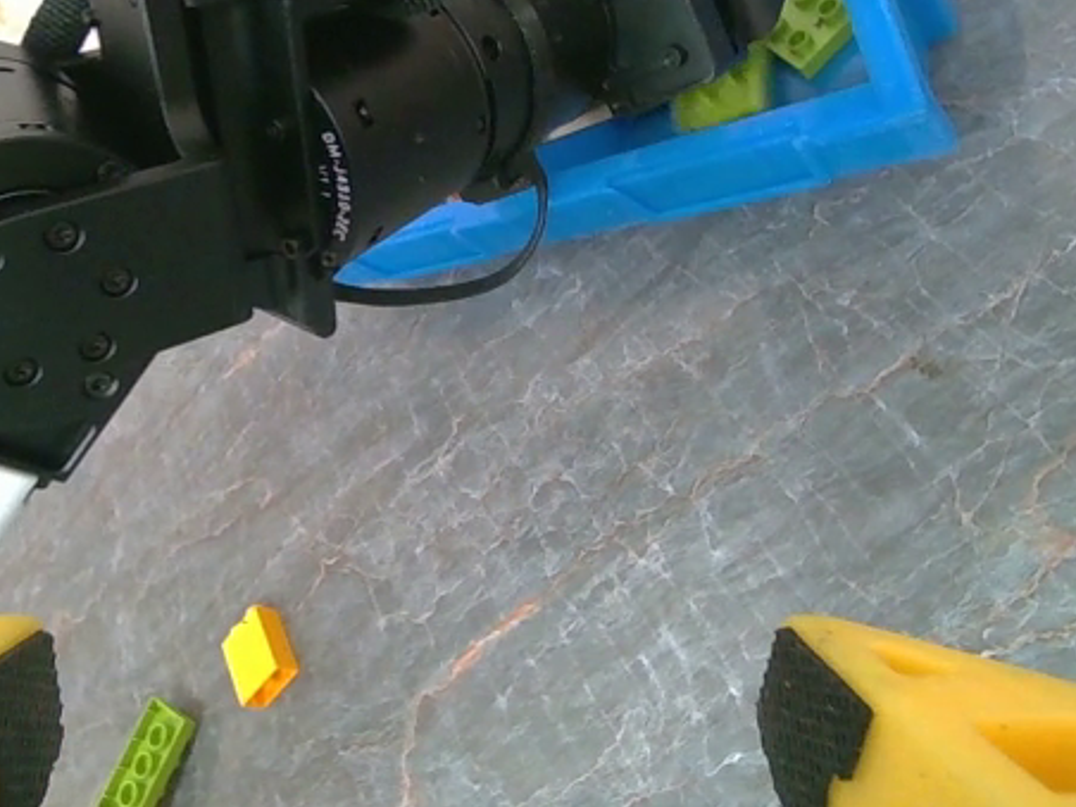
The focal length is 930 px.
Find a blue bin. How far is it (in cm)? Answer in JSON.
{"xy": [867, 115], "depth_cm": 29.3}
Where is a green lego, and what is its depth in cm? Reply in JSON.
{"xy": [736, 96], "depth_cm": 36.3}
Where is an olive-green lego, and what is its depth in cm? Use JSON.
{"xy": [160, 739], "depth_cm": 50.5}
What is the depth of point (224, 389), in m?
0.596
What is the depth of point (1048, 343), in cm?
28.6
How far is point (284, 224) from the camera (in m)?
0.183
